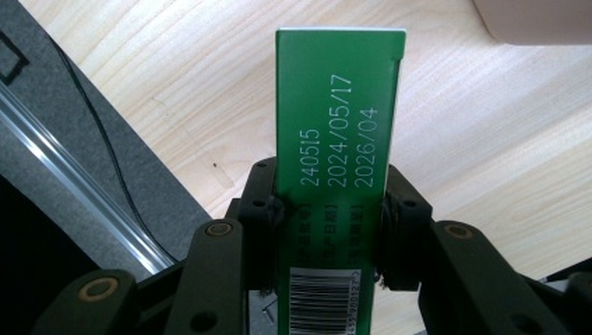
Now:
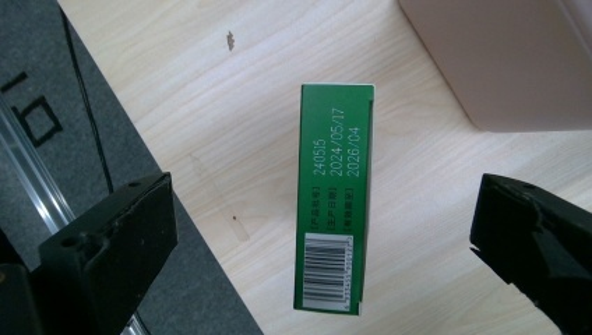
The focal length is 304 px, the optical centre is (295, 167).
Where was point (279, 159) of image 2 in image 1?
[257, 96]
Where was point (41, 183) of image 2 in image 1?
[25, 123]
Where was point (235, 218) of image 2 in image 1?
[215, 165]
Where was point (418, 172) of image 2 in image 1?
[419, 99]
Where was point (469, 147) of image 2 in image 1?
[483, 64]
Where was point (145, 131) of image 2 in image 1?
[95, 74]
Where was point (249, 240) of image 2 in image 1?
[234, 187]
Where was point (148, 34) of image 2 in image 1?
out of view
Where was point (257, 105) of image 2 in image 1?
[222, 30]
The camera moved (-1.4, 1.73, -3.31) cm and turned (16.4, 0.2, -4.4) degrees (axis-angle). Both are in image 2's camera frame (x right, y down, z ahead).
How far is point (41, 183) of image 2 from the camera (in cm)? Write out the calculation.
In image 1: (25, 123)
Lens distortion: small
Corrected for the turn = (25, 123) rotated by (-16.4, -0.2, 4.4) degrees = (27, 190)
Disparity in x = 27 - 41 = -14 px
Pixels from centre = 27 - 295 = -268 px
Depth = (focal length · move right - pixels from centre · move ahead) / disparity = (304 · (-1.4) - (-268) · (-3.31)) / (-14) = (-425.6 - 887.08) / (-14) = -1312.68 / (-14) = 93.8 cm
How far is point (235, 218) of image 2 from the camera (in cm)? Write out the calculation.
In image 1: (215, 165)
Lens distortion: small
Corrected for the turn = (215, 165) rotated by (-16.4, -0.2, 4.4) degrees = (208, 248)
Disparity in y = 248 - 218 = 30 px
Pixels from centre = 248 - 167 = 81 px
Depth = (focal length · move down - pixels from centre · move ahead) / disparity = (304 · 1.73 - 81 · (-3.31)) / 30 = (525.92 - (-268.11)) / 30 = 794.03 / 30 = 26.5 cm
